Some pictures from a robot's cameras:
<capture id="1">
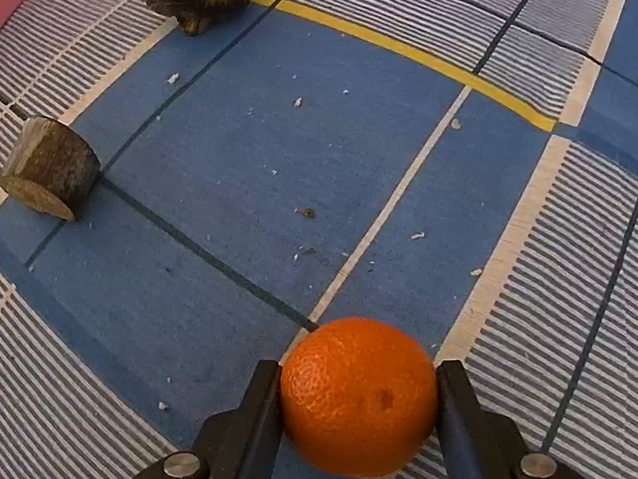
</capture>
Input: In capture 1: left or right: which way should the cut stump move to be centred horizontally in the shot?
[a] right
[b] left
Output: a
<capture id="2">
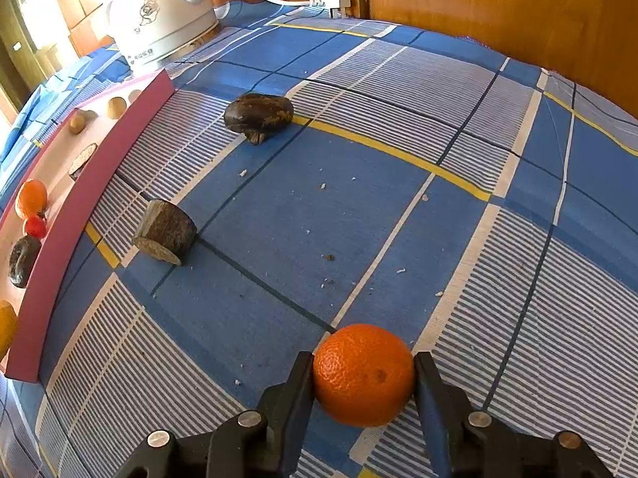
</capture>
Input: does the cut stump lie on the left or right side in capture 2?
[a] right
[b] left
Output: b
